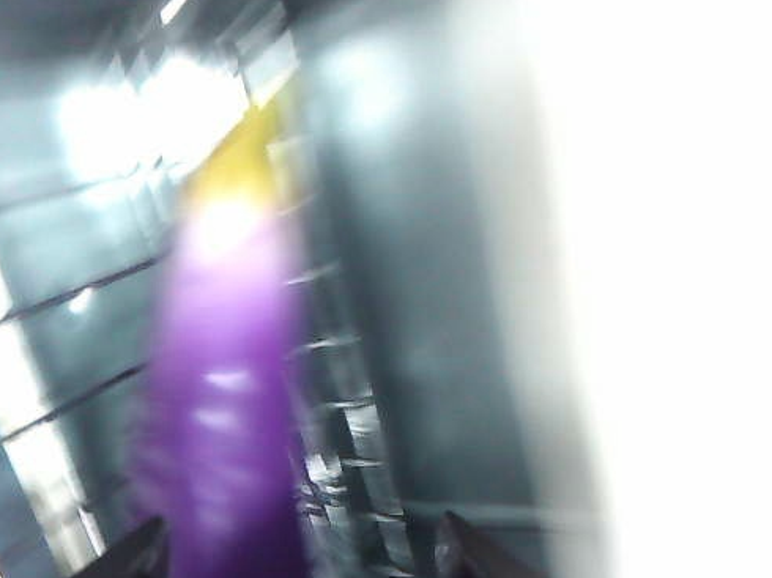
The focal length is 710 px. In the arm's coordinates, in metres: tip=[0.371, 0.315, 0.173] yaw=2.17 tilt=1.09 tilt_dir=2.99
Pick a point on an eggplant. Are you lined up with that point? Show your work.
Eggplant: at (227, 514)
Spot straight below the gripper: (178, 547)
Gap right in the image ≈ 0.006 m
Gap up in the image ≈ 0.007 m
Image right, in the arm's axes = (cos(yaw), sin(yaw)) = (cos(2.17), sin(2.17)) = (-0.564, 0.826)
Image up, in the arm's axes = (-sin(yaw), cos(yaw)) = (-0.826, -0.564)
Move = gap right × image right + gap up × image up = 0.006 × (-0.564, 0.826) + 0.007 × (-0.826, -0.564) = (-0.009, 0.001) m
Target = tip + move = (0.371, 0.315) + (-0.009, 0.001) = (0.362, 0.316) m
Distance to move = √((-0.009)² + 0.001²) = 0.009 m
Lined up (within 0.02 m)? 0.009 < 0.02, so yes
